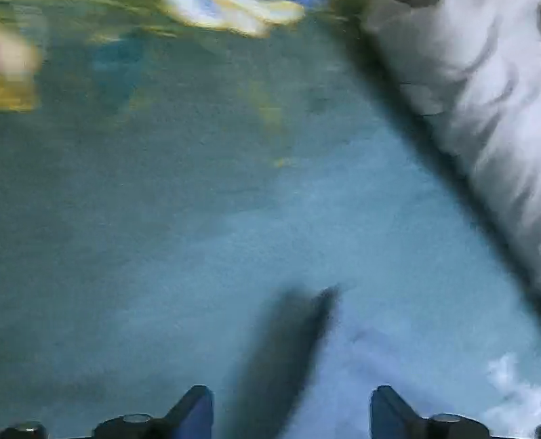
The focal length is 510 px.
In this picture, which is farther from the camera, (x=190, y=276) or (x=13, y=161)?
(x=190, y=276)

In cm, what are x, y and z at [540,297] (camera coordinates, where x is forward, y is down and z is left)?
(36.3, 5.9, -21.7)

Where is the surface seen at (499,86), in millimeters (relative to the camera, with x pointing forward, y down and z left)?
(303, -91, -149)

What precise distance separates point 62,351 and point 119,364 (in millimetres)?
25

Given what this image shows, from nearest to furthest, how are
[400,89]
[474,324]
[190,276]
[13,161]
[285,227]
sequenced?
[13,161] < [190,276] < [285,227] < [474,324] < [400,89]

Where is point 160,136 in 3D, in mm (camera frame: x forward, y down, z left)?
(241, -41, 53)

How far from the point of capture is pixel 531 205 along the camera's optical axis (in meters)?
0.317

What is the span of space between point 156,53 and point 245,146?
7.0 cm

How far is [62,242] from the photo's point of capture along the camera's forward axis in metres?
0.198

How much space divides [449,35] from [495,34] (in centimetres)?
4.4

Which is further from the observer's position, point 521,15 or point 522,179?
point 521,15

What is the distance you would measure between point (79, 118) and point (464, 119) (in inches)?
9.04

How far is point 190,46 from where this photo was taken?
269 mm

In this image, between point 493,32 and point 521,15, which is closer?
point 493,32

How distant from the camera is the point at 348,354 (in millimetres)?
248

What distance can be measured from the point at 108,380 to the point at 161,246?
0.211 ft

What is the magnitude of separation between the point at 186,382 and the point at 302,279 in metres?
0.082

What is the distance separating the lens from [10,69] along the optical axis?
21.0 cm

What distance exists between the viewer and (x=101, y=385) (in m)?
0.186

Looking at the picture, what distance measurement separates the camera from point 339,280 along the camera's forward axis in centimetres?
27.0

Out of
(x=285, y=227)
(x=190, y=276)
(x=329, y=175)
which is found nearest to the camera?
(x=190, y=276)

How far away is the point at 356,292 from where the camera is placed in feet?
0.897

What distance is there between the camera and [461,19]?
0.291 meters
